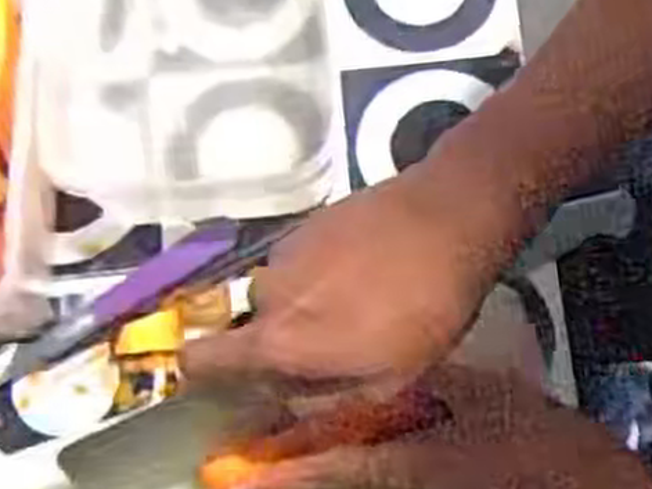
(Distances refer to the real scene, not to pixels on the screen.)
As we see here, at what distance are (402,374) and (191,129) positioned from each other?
21.6cm

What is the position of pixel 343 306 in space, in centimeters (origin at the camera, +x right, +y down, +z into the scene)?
(0.7, 2.2, 39.5)

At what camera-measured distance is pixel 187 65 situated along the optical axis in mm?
569

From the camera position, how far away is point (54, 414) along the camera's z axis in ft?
1.801

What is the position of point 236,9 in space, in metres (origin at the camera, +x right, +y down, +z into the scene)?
(-0.048, -0.126, 0.577)

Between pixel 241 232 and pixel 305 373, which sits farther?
pixel 241 232

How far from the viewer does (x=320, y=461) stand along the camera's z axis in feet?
1.592

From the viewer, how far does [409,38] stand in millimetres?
589

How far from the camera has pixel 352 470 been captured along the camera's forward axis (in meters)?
0.482

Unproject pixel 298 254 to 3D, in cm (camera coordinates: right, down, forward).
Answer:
(-1.0, 0.4, 41.8)

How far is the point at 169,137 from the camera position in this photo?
0.568 meters

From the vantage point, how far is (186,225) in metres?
0.561

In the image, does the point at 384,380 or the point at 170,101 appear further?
the point at 170,101

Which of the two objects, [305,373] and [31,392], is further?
[31,392]

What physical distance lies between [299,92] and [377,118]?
4.4 centimetres

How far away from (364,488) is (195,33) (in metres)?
0.253

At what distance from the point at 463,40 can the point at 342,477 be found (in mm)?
245

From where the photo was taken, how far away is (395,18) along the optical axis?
595 mm

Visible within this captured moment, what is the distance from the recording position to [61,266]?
1.856ft

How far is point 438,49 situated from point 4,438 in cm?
29.7

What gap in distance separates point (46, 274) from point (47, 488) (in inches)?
4.10
